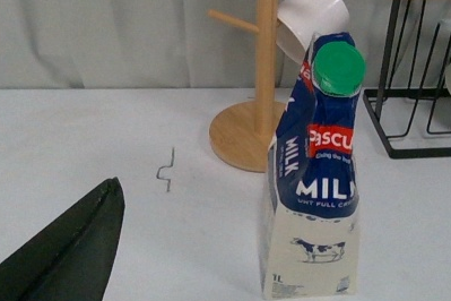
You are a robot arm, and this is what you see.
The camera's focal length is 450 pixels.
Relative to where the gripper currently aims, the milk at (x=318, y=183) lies 27 millimetres to the right and 117 millimetres down.
